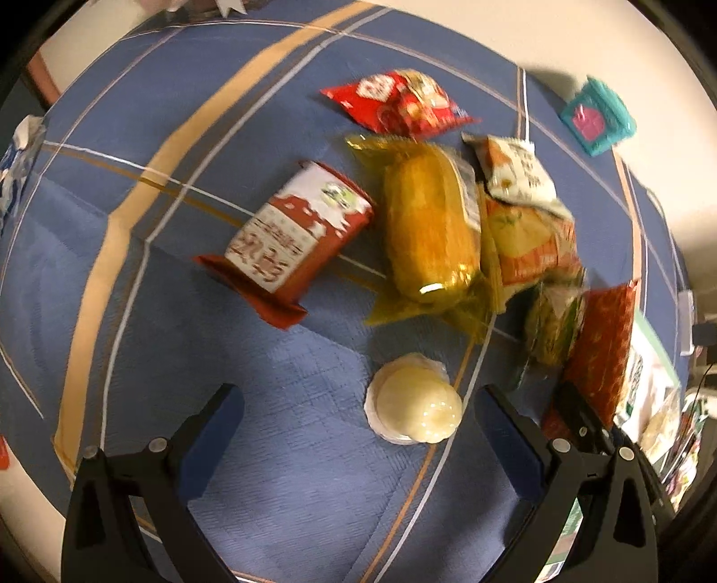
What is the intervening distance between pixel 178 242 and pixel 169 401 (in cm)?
8.7

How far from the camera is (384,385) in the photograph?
122 millimetres

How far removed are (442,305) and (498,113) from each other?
20.2cm

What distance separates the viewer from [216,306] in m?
0.127

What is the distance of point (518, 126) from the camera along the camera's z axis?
0.179 metres

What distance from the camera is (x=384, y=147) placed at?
0.123 meters

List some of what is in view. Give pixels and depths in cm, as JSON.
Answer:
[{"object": "bench", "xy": [278, 471], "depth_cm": 12.1}]

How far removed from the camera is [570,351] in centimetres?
13.9

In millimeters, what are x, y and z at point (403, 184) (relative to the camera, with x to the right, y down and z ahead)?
(21, -56, 115)

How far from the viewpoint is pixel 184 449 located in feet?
0.195

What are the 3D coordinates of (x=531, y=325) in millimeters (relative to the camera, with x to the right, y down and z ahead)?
(99, 10, 134)

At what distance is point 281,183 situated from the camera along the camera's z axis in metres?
0.140

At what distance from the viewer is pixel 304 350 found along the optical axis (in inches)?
5.20

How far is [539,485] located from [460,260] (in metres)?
0.087

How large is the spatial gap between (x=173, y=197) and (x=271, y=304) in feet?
0.329

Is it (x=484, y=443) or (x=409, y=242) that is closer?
(x=409, y=242)
